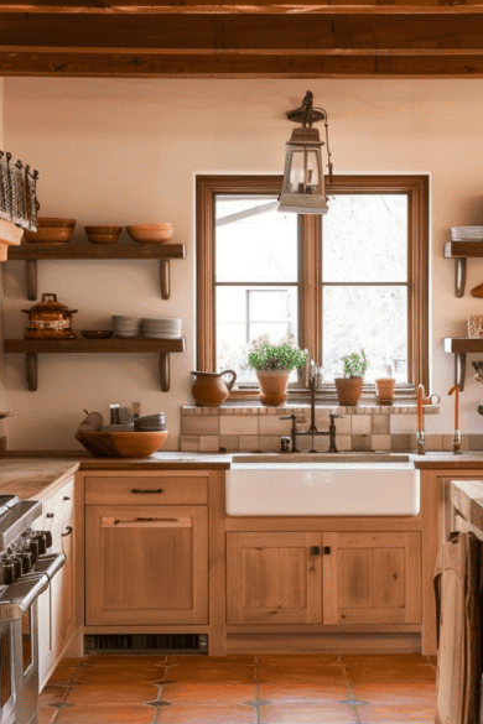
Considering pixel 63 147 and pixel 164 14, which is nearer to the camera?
pixel 164 14

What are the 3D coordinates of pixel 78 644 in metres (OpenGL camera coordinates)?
(-0.80, -1.38, -6.09)

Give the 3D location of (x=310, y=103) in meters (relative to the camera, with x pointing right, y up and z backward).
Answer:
(0.35, 1.31, -6.31)

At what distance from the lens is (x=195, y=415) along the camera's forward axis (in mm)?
6766

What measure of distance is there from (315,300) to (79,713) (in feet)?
8.86

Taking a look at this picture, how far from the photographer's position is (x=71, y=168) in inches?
266

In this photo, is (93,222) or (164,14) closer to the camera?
(164,14)

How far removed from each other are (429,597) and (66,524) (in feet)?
5.88

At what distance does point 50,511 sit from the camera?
527 cm

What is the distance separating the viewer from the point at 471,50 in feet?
17.8

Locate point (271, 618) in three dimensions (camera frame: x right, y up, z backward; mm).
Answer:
(149, -1257, -6078)

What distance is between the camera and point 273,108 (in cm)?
675

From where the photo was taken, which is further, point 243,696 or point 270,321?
point 270,321

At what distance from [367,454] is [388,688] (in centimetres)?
141

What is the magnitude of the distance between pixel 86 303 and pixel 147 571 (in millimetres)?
1565

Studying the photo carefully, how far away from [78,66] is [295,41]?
4.21ft

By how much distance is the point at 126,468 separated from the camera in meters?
6.10

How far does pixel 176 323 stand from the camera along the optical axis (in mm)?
6618

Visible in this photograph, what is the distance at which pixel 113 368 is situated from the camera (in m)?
6.80

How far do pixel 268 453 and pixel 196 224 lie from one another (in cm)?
132

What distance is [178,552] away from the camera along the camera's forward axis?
6074 mm
